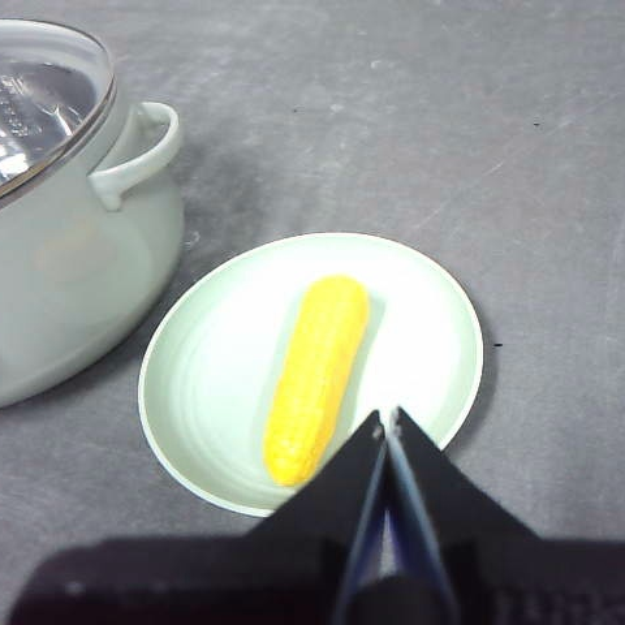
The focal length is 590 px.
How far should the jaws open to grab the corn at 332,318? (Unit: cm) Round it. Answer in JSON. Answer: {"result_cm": 4}
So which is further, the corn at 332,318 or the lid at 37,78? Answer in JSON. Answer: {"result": "lid"}
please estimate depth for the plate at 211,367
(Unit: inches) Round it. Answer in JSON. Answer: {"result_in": 14}
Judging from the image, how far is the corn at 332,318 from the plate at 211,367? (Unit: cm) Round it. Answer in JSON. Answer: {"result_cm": 9}
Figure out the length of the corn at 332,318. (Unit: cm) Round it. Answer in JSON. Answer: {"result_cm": 13}
